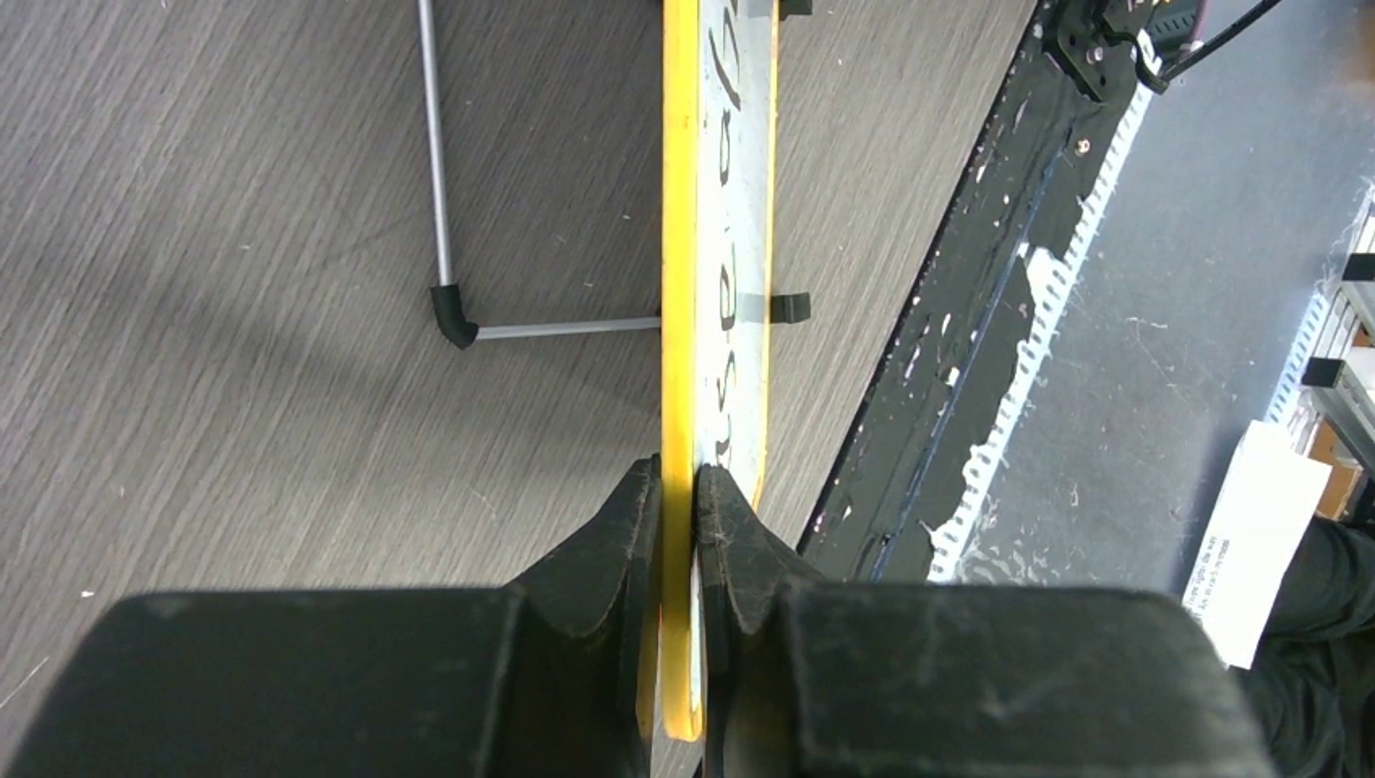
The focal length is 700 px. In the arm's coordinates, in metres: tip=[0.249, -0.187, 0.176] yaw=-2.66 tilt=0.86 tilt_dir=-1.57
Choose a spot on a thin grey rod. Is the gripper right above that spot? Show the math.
Thin grey rod: pixel (427, 65)
Spot straight below the gripper: (495, 390)
Offset right in the image ≈ -0.023 m
Offset up in the image ≈ 0.125 m
Image right, in the arm's axes = (cos(yaw), sin(yaw)) = (cos(-2.66), sin(-2.66)) = (-0.886, -0.463)
Image up, in the arm's axes = (-sin(yaw), cos(yaw)) = (0.463, -0.886)
Move = offset right · image right + offset up · image up = -0.023 · (-0.886, -0.463) + 0.125 · (0.463, -0.886) = (0.078, -0.100) m
New position = tip + move = (0.249, -0.187) + (0.078, -0.100) = (0.327, -0.287) m
Length of the move = √(0.078² + (-0.100)²) = 0.127 m
Lined up (within 0.02 m)? 0.127 ≥ 0.02, so no
